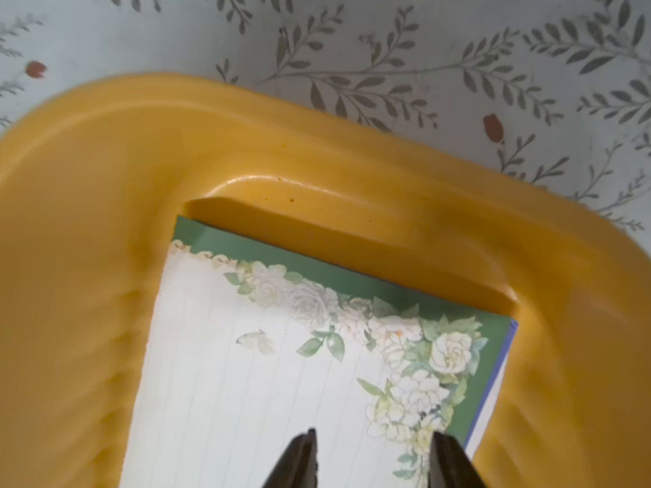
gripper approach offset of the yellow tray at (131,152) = 30 mm
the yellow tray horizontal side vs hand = left
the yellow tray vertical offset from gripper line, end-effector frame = up: 65 mm
